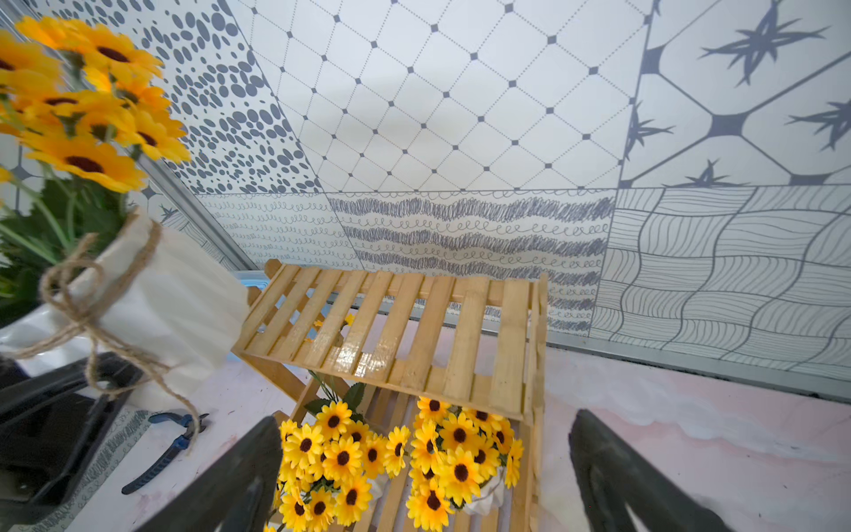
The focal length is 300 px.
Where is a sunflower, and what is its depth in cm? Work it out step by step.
Location: (81, 158)
Opposite edges: (77, 175), (91, 137)
Span in the image = √((91 - 77)² + (175 - 137)²) = 40 px
Real span ≈ 1.9 cm
Depth = focal length × real span / span in the image = 300 × 1.9 / 40 = 14.2 cm
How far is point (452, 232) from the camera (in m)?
0.45
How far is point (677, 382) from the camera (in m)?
0.41
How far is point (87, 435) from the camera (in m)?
0.16
